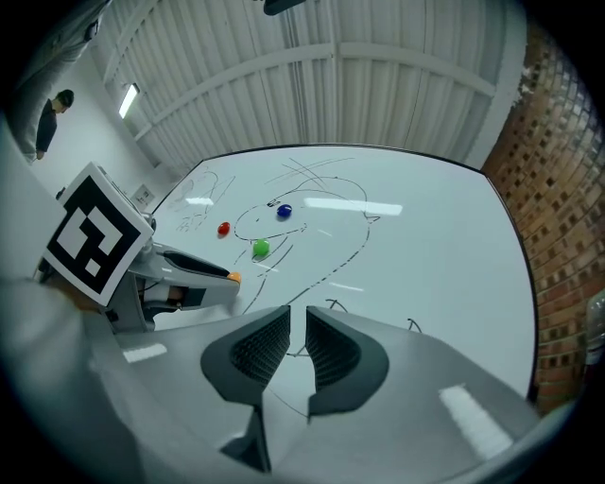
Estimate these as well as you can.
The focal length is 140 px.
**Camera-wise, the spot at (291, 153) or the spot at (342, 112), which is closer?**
The spot at (291, 153)

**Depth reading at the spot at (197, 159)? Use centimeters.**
Approx. 214.0 centimetres

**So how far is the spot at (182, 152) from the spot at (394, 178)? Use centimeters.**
Approx. 343.6 centimetres

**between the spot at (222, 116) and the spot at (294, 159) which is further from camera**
The spot at (222, 116)

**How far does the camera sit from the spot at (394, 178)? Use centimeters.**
Approx. 26.8 centimetres

